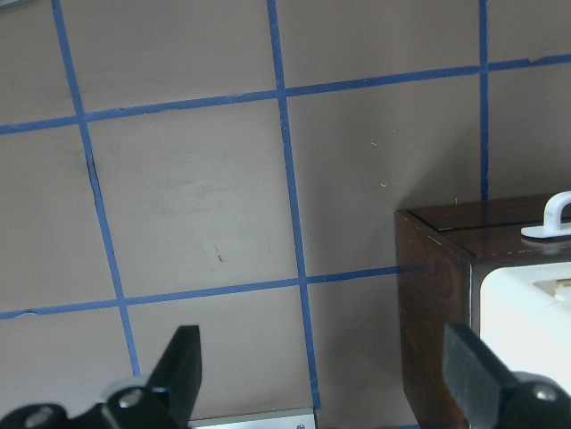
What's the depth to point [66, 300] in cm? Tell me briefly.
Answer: About 53.5 cm.
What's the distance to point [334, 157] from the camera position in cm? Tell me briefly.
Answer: Roughly 50.7 cm.
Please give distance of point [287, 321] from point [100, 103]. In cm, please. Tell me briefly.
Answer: roughly 35.7 cm
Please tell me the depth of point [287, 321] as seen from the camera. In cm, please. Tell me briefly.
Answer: Close to 54.2 cm.
